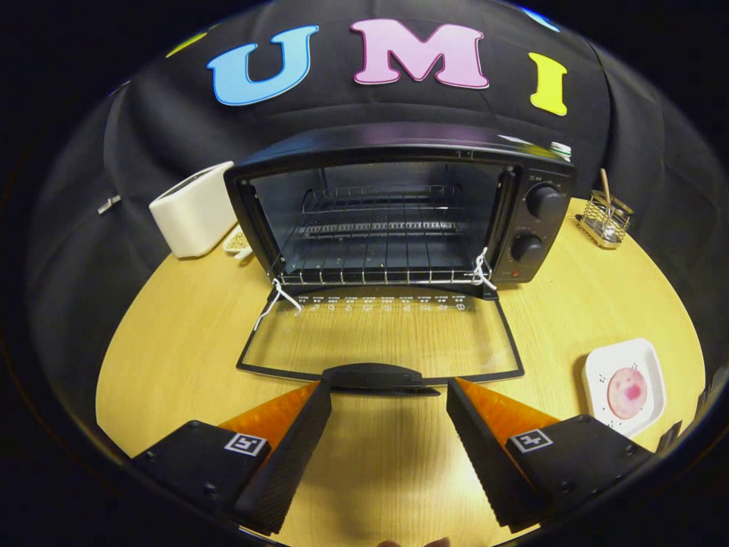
**Question:** Relative to the camera, is the dark handle at (373, 376) nearer than the spot at pixel (275, 276)? (Y/N)
**Answer:** Y

**Question:** what is distance of the round wooden table at (187, 342) to the camera
[cm] Digits only.
**Answer:** 27.9

**Question:** Please determine how far apart the white toaster at (195, 210) and the dark handle at (373, 376) are. [cm] Digits only.
**Answer:** 41.3

**Question:** Going by depth from the camera, is the spot at pixel (235, 387) the nearer one relative to the small dish at (237, 243)? (Y/N)
**Answer:** Y

**Question:** Check whether the distance from the camera to the white toaster at (195, 210) is below 26 centimetres. (Y/N)
**Answer:** N

**Question:** the spot at pixel (447, 169) further than 70 centimetres from cam
(Y/N)
**Answer:** N

**Question:** What is the Euclidean distance between the small dish at (237, 243) and the round wooden table at (187, 342) in cm? Digits only.
**Answer:** 21.3

